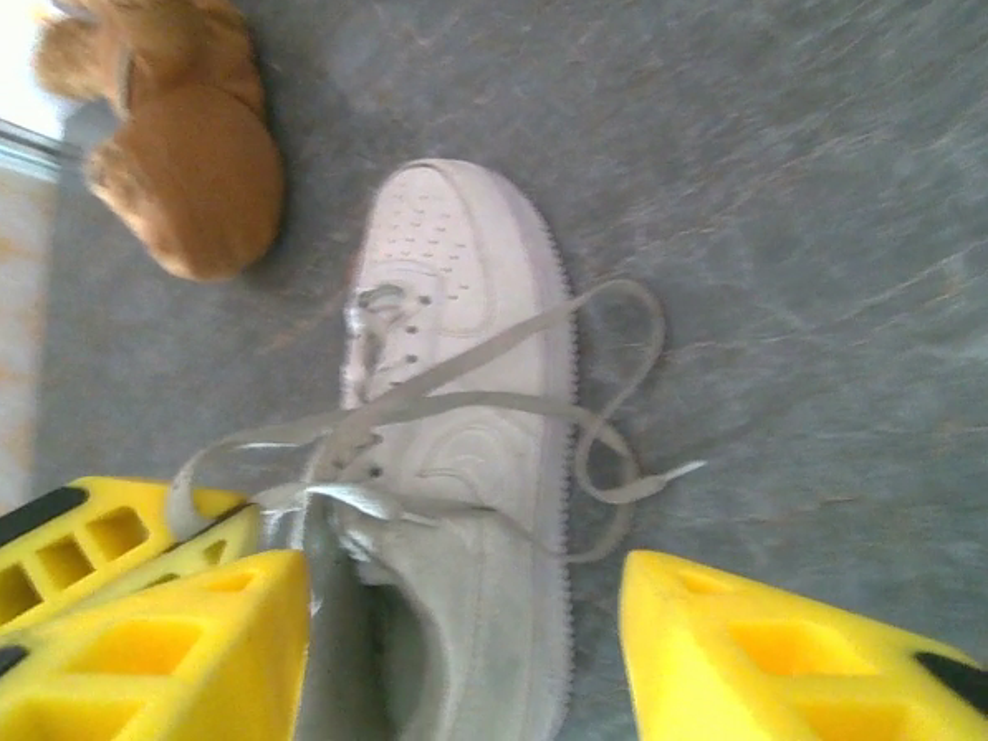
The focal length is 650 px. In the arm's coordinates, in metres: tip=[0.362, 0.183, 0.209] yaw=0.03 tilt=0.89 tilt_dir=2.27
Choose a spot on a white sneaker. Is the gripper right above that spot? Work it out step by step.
White sneaker: pixel (462, 396)
Spot straight below the gripper: (777, 511)
Offset right in the image: about -0.102 m
Offset up in the image: about 0.045 m
Image right, in the arm's axes = (cos(yaw), sin(yaw)) = (cos(0.03), sin(0.03)) = (1.000, 0.030)
Image up, in the arm's axes = (-sin(yaw), cos(yaw)) = (-0.030, 1.000)
Move = offset right * image right + offset up * image up = -0.102 * (1.000, 0.030) + 0.045 * (-0.030, 1.000) = (-0.103, 0.042) m
Target = tip + move = (0.362, 0.183) + (-0.103, 0.042) = (0.259, 0.225) m
Length of the move = sqrt((-0.103)^2 + 0.042^2) = 0.111 m
Lined up (within 0.02 m)? 0.111 >= 0.02, so no
